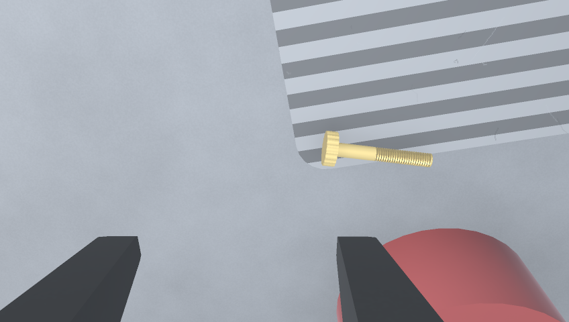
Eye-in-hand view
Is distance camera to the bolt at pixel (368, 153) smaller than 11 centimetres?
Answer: No
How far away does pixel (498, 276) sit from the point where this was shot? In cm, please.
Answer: About 18.3 centimetres
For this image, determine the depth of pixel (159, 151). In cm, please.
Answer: About 19.4 centimetres
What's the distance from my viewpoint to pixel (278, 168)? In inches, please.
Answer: About 7.8 inches
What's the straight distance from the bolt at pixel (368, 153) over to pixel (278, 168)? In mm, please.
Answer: About 40 millimetres
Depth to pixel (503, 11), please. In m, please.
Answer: About 0.167 metres
